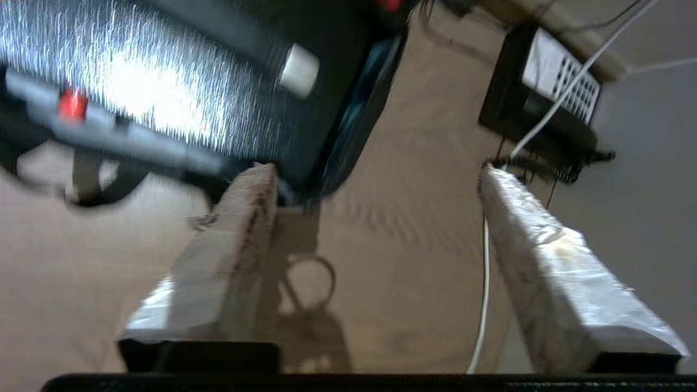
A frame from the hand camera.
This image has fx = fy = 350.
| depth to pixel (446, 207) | 54.9cm |
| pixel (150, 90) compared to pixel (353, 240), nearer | Pixel (150, 90) |
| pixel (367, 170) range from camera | 48.8cm |
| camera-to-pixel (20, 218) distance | 34.3cm |
